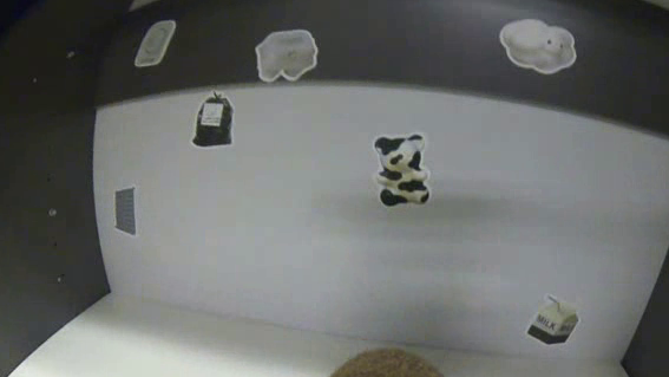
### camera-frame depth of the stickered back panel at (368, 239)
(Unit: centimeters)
26.6 cm

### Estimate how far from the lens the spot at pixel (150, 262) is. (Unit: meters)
0.336 m

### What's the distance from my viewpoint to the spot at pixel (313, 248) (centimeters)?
28.0 cm

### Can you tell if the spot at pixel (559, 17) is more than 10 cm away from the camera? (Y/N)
Y

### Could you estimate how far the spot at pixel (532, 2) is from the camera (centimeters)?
20.8 cm

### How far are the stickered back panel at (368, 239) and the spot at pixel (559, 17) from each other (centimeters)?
22.6 cm

